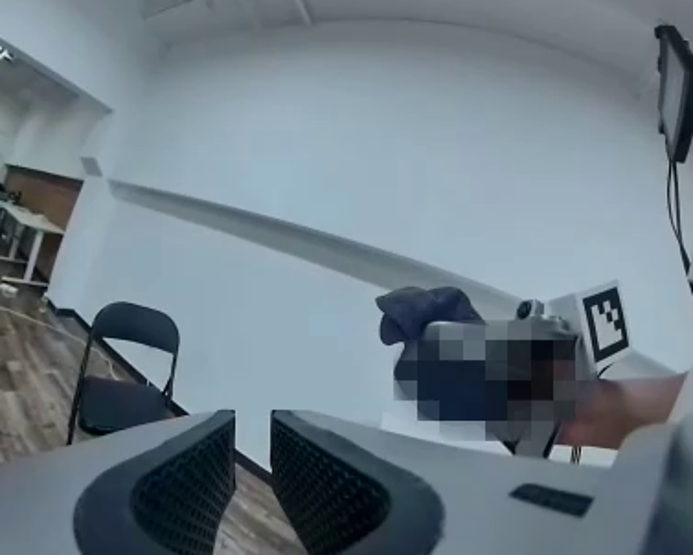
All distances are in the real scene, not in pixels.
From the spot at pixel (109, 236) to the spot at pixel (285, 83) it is 2.14 m.
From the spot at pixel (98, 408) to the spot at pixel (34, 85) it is 5.75 m.
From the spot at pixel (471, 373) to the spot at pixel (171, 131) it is 2.58 m.
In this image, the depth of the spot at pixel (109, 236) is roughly 1.99 m.
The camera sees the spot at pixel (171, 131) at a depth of 1.84 m.
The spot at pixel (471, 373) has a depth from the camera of 0.22 m.
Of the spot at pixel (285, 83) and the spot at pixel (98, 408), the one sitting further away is the spot at pixel (285, 83).
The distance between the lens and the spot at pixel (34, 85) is 2.09 m.
